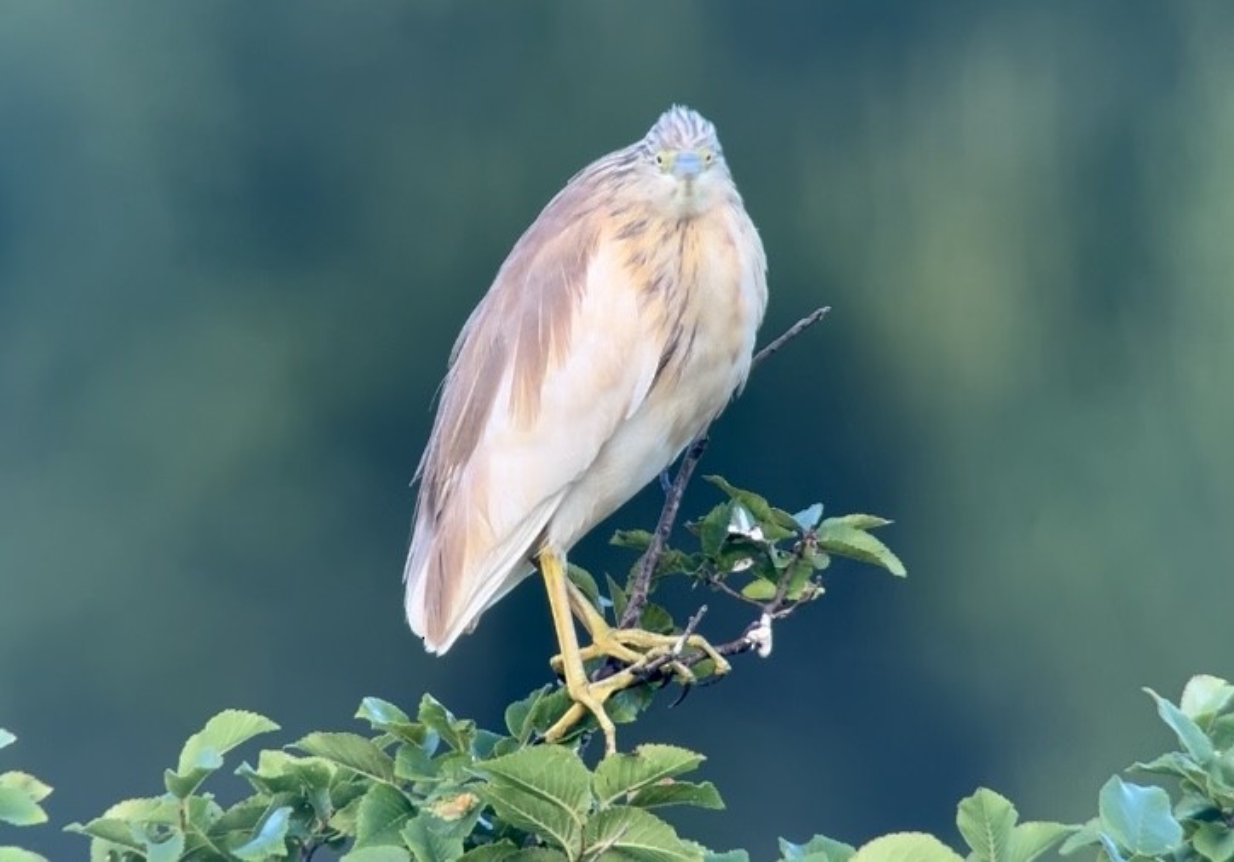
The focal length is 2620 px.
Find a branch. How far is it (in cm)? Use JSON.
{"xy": [686, 479], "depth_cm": 118.2}
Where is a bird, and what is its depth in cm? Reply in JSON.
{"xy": [583, 392], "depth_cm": 144.1}
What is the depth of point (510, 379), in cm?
148.9
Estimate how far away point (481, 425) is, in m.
1.496
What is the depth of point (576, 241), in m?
1.463
